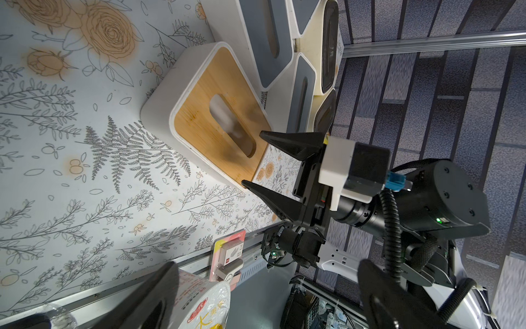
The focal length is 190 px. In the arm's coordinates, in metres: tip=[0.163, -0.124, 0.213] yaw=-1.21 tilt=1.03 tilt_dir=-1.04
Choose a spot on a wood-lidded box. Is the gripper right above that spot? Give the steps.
Wood-lidded box: pixel (216, 119)
Going straight down, the gripper lands at: (106, 182)
Error right in the picture ≈ 0.107 m
Error up in the picture ≈ 0.054 m
Picture right, in the arm's axes = (cos(yaw), sin(yaw)) = (cos(-1.21), sin(-1.21)) = (0.353, -0.936)
Picture up, in the arm's axes = (-sin(yaw), cos(yaw)) = (0.936, 0.353)
Move = error right × picture right + error up × picture up = 0.107 × (0.353, -0.936) + 0.054 × (0.936, 0.353) = (0.088, -0.081) m
Target = tip + move = (0.163, -0.124) + (0.088, -0.081) = (0.251, -0.205) m
Distance to move = √(0.088² + (-0.081)²) = 0.120 m
Lined up (within 0.02 m)? 0.120 ≥ 0.02, so no
